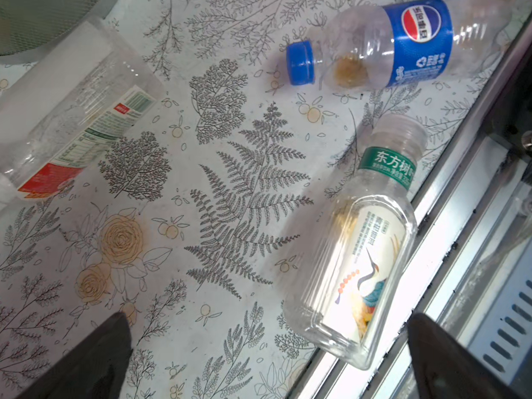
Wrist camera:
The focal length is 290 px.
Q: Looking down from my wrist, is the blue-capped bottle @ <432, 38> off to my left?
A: nope
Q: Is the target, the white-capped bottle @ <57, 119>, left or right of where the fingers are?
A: To line up with the white-capped bottle @ <57, 119>, the gripper must shift left.
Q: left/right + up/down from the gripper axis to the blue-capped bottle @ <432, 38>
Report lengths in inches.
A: The alignment correction needed for the blue-capped bottle @ <432, 38> in the gripper's own frame is 4.5 in to the right and 2.8 in up.
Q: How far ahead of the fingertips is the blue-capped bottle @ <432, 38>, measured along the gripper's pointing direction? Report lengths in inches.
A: Moving straight along its axis, the tool tip reaches the level of the blue-capped bottle @ <432, 38> after 6.2 in.
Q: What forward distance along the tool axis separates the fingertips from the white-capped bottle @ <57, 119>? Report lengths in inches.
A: In the pointing direction, the distance still to close between the jaws and the white-capped bottle @ <57, 119> is 5.1 in.
